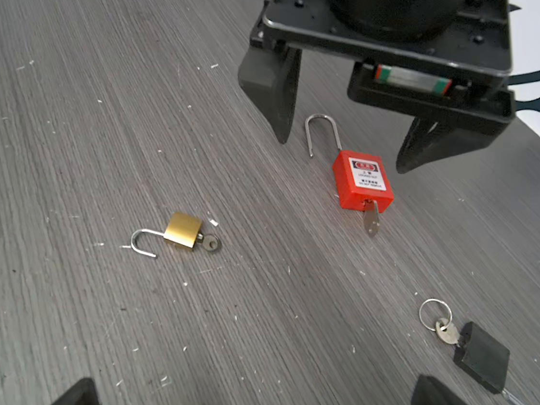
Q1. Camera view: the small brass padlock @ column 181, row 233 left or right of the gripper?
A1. left

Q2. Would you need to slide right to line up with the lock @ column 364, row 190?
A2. yep

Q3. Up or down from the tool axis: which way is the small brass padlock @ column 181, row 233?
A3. down

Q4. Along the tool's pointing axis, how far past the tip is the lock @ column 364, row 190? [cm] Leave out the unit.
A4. 17.3

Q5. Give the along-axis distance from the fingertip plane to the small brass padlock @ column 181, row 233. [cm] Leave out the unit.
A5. 12.2

